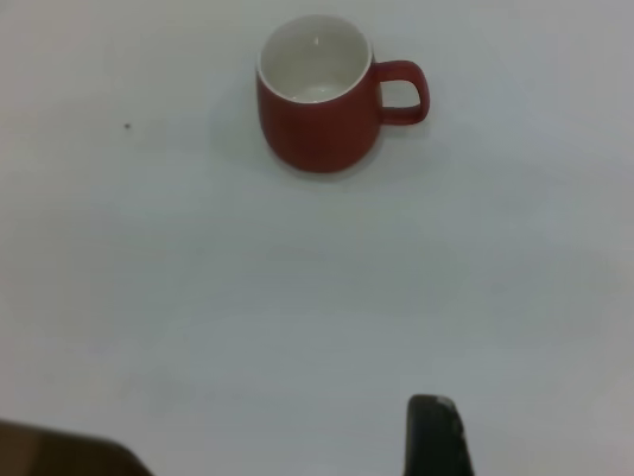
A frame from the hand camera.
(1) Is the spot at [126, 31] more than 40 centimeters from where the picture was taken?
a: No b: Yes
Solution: b
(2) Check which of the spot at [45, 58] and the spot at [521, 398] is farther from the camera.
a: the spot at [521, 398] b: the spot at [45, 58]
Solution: b
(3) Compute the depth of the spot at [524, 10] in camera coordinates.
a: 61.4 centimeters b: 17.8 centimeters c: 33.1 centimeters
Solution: a
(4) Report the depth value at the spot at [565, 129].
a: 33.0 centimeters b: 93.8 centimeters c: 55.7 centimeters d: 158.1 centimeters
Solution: c
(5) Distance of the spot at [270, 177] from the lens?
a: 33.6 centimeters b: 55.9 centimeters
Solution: b
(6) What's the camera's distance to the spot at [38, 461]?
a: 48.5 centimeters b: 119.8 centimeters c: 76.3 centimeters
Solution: a
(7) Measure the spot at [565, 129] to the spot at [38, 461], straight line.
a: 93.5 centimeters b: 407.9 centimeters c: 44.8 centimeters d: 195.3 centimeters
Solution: c
